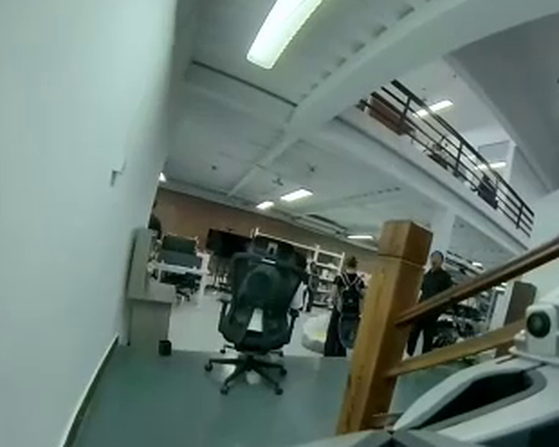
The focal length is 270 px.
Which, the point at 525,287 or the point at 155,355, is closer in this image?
the point at 525,287

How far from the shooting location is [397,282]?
3.008 ft

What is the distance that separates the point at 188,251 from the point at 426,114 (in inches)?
182.64

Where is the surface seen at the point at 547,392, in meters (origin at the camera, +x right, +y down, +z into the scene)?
(0.111, 0.068, 0.063)

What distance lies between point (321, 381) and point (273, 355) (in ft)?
1.72

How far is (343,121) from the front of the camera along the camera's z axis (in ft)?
9.85

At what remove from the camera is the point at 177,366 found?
84.75 inches

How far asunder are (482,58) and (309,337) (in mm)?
5077

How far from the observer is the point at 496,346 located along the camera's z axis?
52.2 cm

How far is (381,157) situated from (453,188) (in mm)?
1310

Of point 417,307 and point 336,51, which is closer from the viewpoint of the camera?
point 417,307

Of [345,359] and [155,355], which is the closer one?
[155,355]

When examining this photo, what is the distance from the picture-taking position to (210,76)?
2.70 m

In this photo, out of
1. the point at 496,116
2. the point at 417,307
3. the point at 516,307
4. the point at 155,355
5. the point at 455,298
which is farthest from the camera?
the point at 496,116

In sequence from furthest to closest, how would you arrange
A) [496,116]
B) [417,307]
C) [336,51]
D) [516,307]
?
[496,116] > [336,51] > [516,307] > [417,307]

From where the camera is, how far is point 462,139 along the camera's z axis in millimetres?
3844

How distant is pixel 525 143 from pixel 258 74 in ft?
17.84

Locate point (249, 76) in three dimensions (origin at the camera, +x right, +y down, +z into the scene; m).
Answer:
(-0.335, -1.375, 2.673)

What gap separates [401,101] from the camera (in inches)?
136.85

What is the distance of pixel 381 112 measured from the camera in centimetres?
336.6

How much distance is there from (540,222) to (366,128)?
6.796ft

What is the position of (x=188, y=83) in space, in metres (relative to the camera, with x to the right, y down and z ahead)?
(-0.887, -1.297, 2.664)

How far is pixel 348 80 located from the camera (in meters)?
1.96
